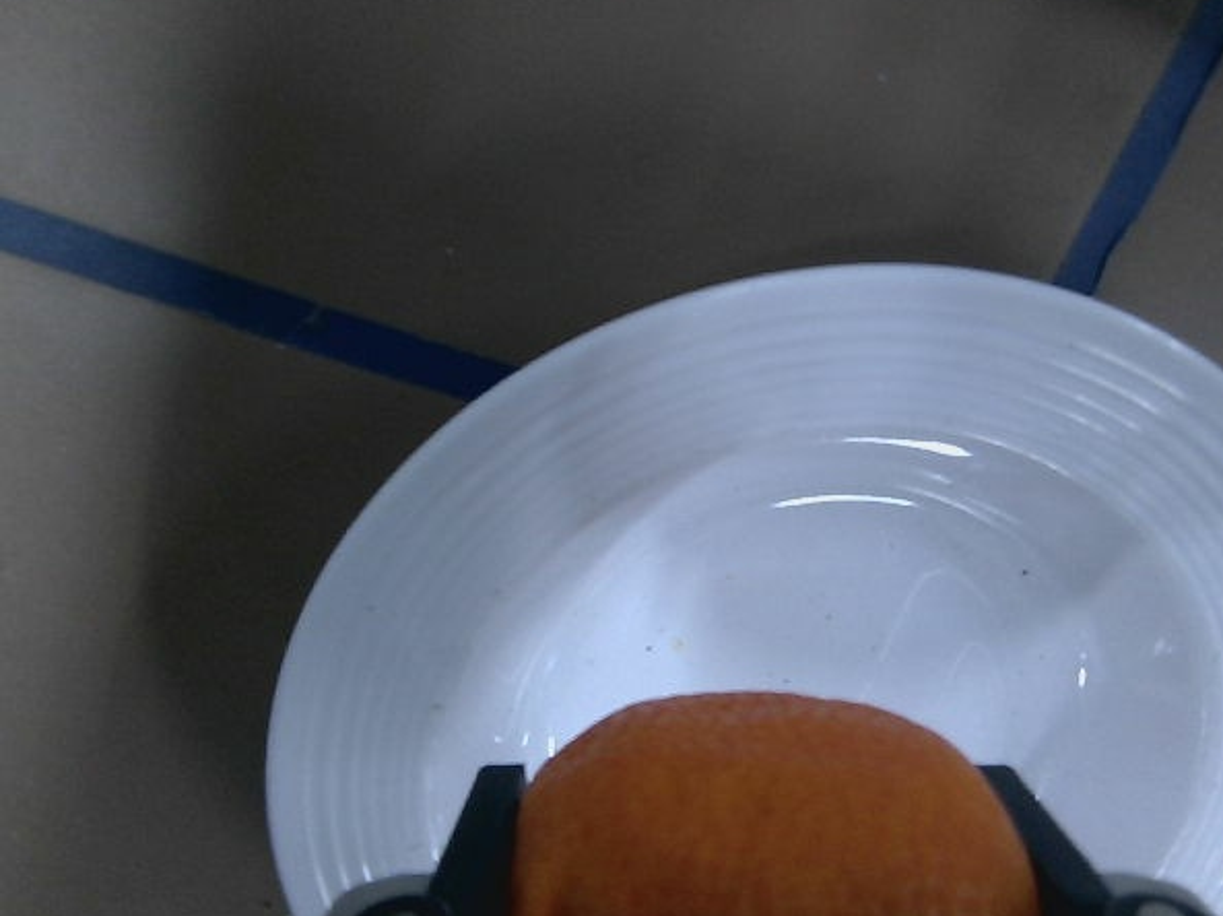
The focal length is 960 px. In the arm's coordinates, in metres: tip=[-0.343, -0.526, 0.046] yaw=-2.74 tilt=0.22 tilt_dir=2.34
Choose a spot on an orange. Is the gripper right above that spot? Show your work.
Orange: at (708, 826)
Going straight down, the gripper lands at: (706, 666)
Offset right in the picture: about -0.008 m
Offset up in the picture: about 0.017 m (measured in the arm's xy plane; from this camera angle, the point appears below the landing spot)
Picture right, in the arm's axes = (cos(yaw), sin(yaw)) = (cos(-2.74), sin(-2.74)) = (-0.920, -0.391)
Picture up, in the arm's axes = (-sin(yaw), cos(yaw)) = (0.391, -0.920)
Move = offset right * picture right + offset up * picture up = -0.008 * (-0.920, -0.391) + 0.017 * (0.391, -0.920) = (0.014, -0.013) m
New position = tip + move = (-0.343, -0.526) + (0.014, -0.013) = (-0.329, -0.539) m
Length of the move = sqrt(0.014^2 + (-0.013)^2) = 0.019 m
Lined up (within 0.02 m)? 0.019 < 0.02, so yes
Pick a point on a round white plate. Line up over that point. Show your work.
Round white plate: at (960, 500)
Going straight down, the gripper lands at: (706, 666)
Offset right in the picture: about 0.049 m
Offset up in the picture: about 0.039 m
Picture right, in the arm's axes = (cos(yaw), sin(yaw)) = (cos(-2.74), sin(-2.74)) = (-0.920, -0.391)
Picture up, in the arm's axes = (-sin(yaw), cos(yaw)) = (0.391, -0.920)
Move = offset right * picture right + offset up * picture up = 0.049 * (-0.920, -0.391) + 0.039 * (0.391, -0.920) = (-0.030, -0.055) m
New position = tip + move = (-0.343, -0.526) + (-0.030, -0.055) = (-0.373, -0.581) m
Length of the move = sqrt((-0.030)^2 + (-0.055)^2) = 0.063 m
Lined up before moving (within 0.02 m)? 0.063 >= 0.02, so no
